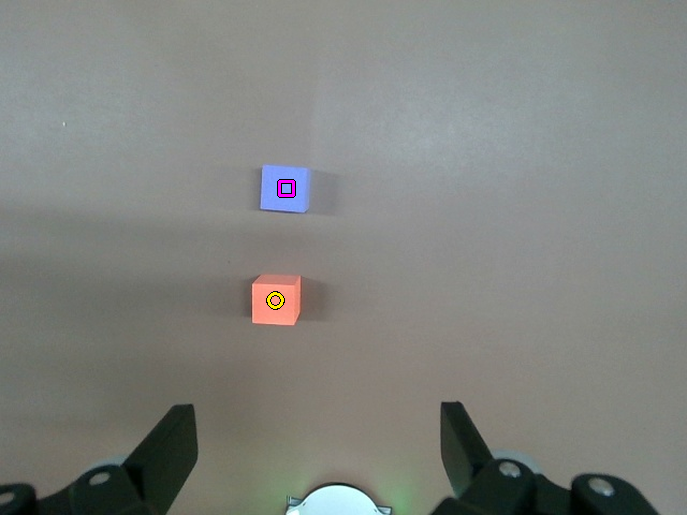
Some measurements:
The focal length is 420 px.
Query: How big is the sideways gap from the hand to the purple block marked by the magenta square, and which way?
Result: 0.066 m left
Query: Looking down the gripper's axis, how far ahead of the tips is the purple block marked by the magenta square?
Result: 0.418 m
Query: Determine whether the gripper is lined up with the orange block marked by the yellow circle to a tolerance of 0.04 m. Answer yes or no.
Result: no
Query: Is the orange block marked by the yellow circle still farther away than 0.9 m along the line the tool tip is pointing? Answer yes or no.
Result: no
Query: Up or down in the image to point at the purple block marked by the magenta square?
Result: up
